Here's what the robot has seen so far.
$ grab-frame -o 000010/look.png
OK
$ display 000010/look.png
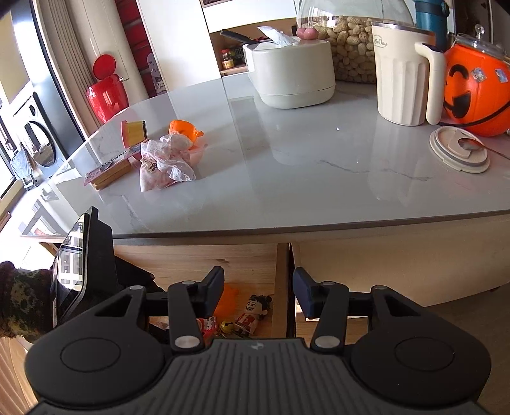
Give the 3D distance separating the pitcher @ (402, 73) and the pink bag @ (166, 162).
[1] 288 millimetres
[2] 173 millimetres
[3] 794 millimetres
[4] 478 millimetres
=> [1]
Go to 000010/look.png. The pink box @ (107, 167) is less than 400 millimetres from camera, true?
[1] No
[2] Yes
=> [2]
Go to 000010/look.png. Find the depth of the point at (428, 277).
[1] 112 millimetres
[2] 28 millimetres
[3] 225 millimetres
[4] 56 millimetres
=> [3]
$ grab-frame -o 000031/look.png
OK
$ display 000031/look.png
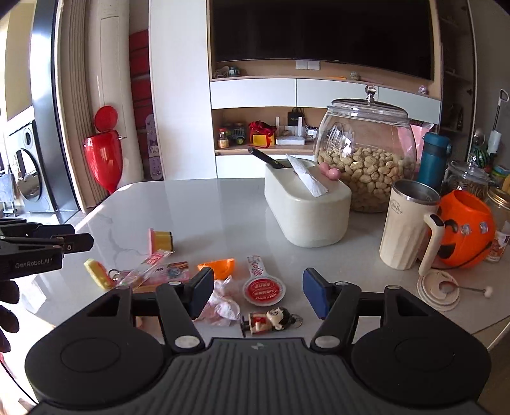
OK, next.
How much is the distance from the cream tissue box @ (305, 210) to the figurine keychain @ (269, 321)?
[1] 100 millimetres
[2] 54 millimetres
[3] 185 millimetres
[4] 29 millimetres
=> [3]
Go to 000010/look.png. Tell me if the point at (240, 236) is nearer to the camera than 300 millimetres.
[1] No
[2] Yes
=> [2]
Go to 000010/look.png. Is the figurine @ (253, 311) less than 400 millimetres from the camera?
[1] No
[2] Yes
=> [2]
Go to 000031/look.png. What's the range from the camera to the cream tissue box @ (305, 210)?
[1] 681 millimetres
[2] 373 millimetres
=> [2]
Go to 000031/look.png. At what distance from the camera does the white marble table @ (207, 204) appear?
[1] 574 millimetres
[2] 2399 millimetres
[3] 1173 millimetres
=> [1]
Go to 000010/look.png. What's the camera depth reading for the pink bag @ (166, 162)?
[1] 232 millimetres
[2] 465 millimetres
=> [1]
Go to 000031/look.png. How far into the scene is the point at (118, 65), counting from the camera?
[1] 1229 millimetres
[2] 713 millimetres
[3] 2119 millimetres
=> [1]
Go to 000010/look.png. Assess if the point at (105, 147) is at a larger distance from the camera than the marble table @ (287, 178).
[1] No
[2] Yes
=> [2]
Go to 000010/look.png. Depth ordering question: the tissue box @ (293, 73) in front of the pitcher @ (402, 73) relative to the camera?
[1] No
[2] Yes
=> [1]
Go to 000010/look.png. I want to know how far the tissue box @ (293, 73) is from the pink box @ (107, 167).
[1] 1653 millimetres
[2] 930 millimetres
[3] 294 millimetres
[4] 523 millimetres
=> [3]
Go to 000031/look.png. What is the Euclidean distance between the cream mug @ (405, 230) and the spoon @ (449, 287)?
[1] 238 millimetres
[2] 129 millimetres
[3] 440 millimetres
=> [2]
